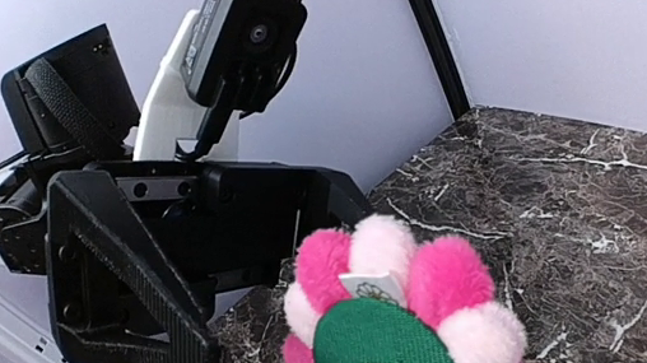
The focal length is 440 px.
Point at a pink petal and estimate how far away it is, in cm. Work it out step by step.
Pixel: (451, 280)
Endpoints: (408, 296), (481, 261)
Apparent span = sqrt((481 - 408)^2 + (296 - 261)^2) = 81 px
Actual span: about 1.6 cm
Depth = focal length * actual span / apparent span = 440 * 1.6 / 81 = 8.7 cm
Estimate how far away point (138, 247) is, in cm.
10.8
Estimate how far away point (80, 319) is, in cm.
12.3
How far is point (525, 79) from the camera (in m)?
0.701
